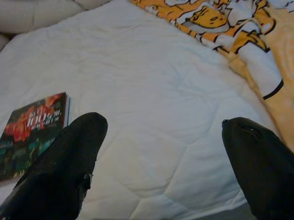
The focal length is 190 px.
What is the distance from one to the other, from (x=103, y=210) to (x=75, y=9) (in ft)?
3.645

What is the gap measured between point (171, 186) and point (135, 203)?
60mm

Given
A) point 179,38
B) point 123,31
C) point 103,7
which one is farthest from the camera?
point 103,7

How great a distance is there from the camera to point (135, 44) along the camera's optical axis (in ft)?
1.964

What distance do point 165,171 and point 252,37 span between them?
29.8 centimetres

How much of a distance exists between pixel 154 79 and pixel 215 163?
8.97 inches

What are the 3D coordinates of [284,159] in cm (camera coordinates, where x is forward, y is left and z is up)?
(6.3, -4.5, -1.6)

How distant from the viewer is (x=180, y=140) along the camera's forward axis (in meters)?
0.317

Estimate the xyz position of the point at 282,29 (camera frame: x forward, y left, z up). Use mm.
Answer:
(408, -291, 180)

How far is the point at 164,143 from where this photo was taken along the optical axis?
0.319 metres

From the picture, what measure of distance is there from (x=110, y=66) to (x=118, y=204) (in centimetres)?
37.1

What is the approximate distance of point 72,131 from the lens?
0.253 ft

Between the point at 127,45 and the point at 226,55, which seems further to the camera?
the point at 127,45

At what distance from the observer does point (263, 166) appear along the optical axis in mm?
68

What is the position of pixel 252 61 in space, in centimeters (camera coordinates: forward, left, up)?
(33.7, -18.7, 9.1)

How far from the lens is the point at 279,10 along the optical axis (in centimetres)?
47.6

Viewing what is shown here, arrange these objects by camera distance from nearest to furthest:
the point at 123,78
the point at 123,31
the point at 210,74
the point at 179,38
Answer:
the point at 210,74 → the point at 123,78 → the point at 179,38 → the point at 123,31

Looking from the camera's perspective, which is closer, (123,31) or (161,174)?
(161,174)

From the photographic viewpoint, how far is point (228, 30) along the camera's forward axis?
489 mm

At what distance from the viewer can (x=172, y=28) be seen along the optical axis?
0.611m

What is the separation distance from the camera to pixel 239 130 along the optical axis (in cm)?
8.5

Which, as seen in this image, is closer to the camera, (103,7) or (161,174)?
(161,174)

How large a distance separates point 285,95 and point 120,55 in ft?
1.426
